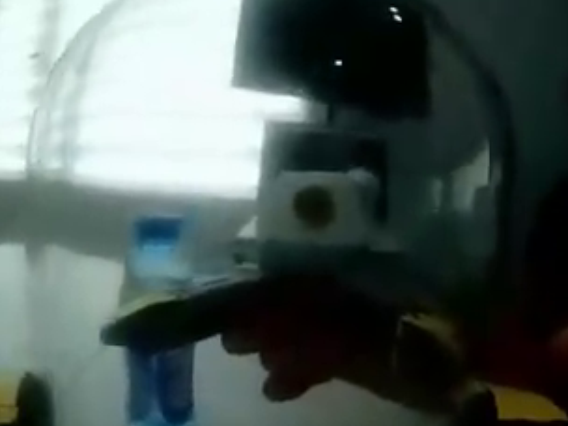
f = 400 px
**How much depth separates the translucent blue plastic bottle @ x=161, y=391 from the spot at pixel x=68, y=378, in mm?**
104

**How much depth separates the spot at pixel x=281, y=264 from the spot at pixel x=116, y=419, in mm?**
120

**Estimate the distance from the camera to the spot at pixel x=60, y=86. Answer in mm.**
1365

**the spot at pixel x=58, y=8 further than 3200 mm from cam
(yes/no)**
no

